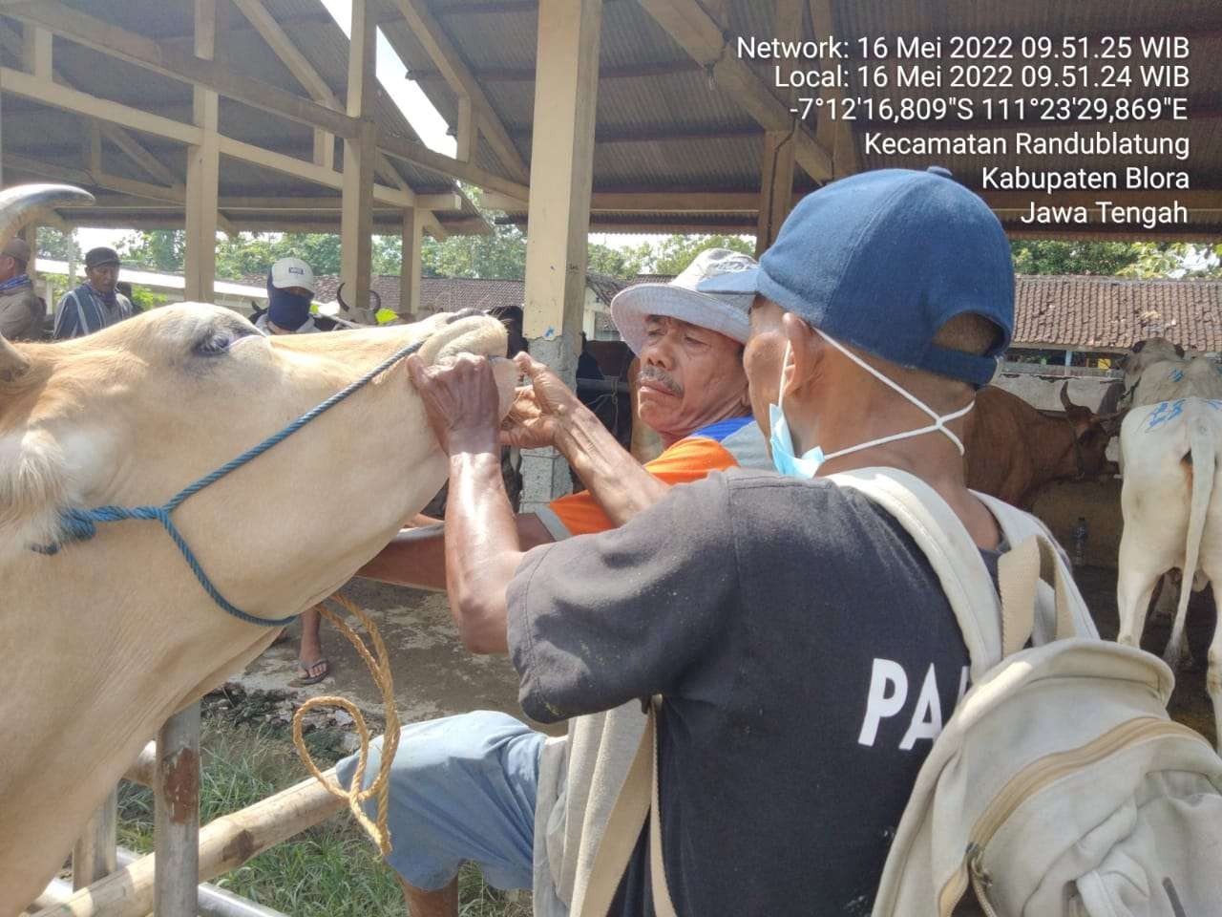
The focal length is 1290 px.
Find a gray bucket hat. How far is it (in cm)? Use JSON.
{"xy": [687, 300], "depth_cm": 172.8}
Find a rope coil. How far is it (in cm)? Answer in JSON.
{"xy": [352, 711], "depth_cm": 149.2}
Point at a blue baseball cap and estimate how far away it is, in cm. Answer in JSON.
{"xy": [890, 269], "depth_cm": 112.6}
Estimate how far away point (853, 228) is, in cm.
113.6
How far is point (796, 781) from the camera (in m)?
1.076
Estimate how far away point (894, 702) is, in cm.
105.7
